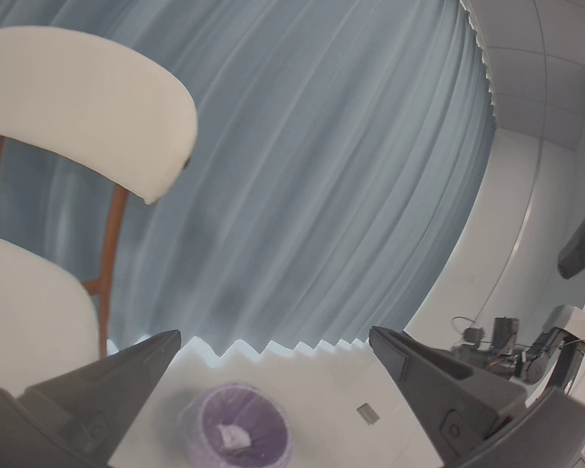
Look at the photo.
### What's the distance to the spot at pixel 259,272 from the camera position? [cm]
Roughly 65.3 cm.

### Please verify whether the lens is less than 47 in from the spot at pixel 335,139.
Yes

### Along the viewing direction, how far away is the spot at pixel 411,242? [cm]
About 113.7 cm from the camera.

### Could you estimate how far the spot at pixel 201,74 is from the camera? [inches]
The camera is 14.4 in from the spot at pixel 201,74.

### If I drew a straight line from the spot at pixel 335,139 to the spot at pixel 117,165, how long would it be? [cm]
Close to 57.3 cm.

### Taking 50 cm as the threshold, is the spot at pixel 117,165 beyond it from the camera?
No

